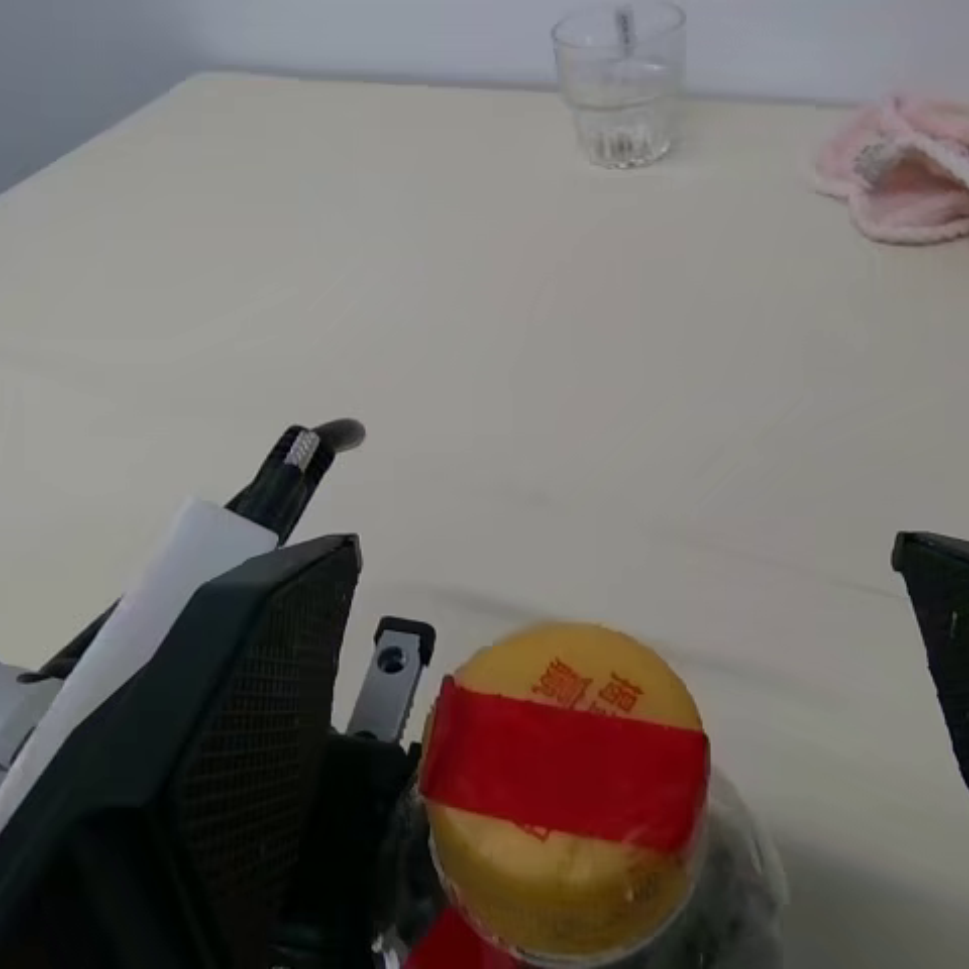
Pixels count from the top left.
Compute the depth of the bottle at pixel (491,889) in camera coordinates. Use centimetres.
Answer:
9 centimetres
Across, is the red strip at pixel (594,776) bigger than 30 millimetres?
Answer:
no
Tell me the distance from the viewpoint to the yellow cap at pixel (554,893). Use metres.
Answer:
0.08 metres
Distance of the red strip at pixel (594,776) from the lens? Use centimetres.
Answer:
9 centimetres
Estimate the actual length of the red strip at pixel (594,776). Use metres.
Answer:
0.03 metres
